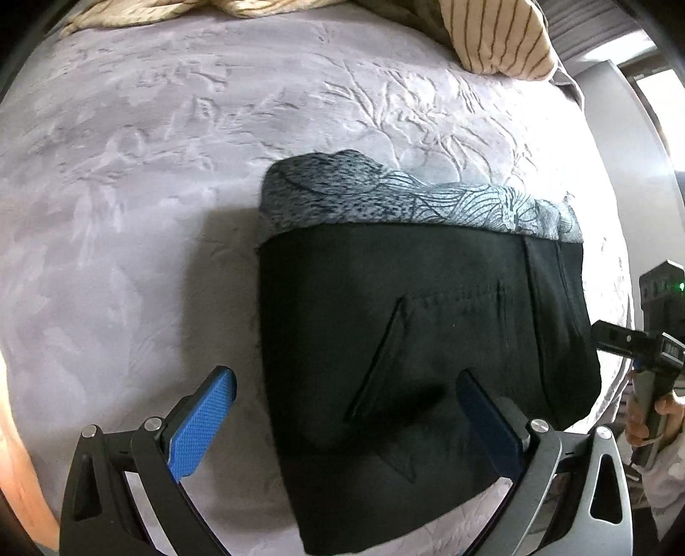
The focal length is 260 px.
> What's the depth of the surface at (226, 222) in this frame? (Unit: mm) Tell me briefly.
Estimated at 121 mm.
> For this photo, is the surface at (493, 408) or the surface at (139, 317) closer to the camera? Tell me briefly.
Going with the surface at (493, 408).
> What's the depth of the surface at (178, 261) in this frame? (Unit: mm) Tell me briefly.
I'd estimate 110 mm.
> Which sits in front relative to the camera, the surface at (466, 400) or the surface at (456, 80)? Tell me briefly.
The closer one is the surface at (466, 400).
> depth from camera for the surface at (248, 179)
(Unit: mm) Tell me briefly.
Depth: 127 mm.
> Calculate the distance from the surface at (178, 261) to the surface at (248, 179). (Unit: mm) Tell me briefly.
Approximately 57 mm.
